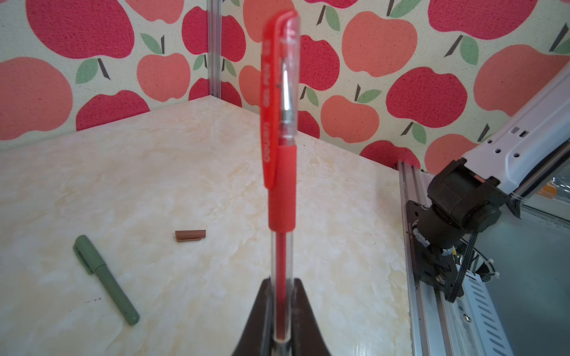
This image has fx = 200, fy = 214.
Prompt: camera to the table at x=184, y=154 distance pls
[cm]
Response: 45.5

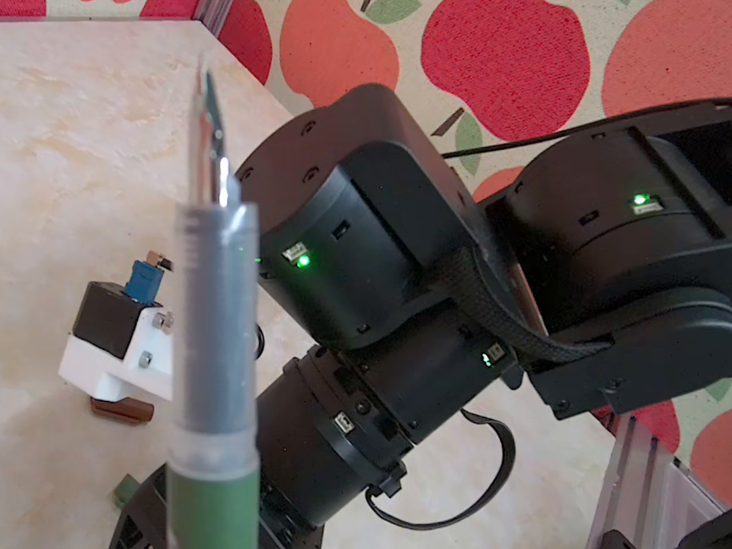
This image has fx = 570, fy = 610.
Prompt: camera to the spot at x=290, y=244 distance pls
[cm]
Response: 16.2

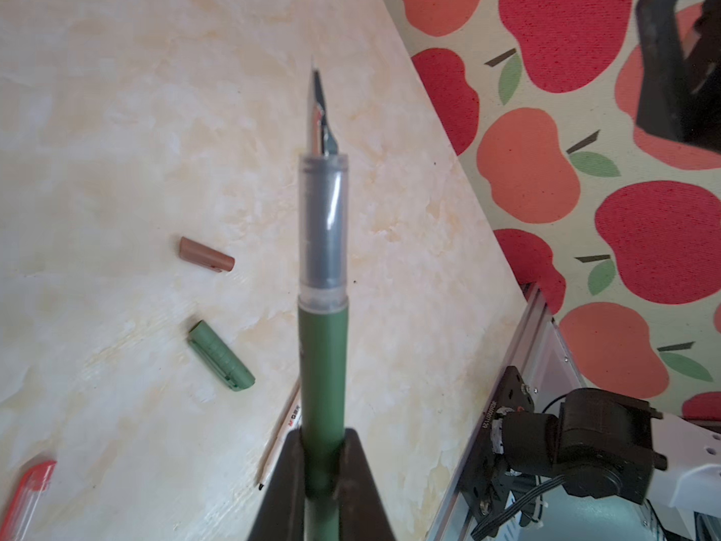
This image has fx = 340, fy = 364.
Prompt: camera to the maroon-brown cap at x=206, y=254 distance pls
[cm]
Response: 24.0

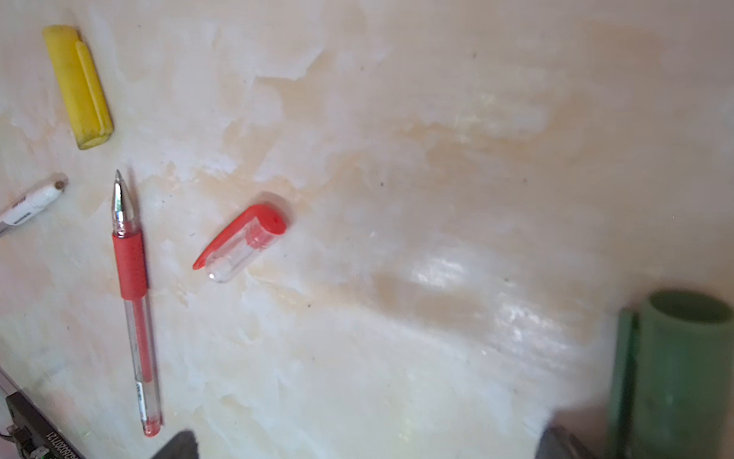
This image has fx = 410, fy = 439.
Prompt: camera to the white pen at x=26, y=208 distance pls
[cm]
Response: 21.7

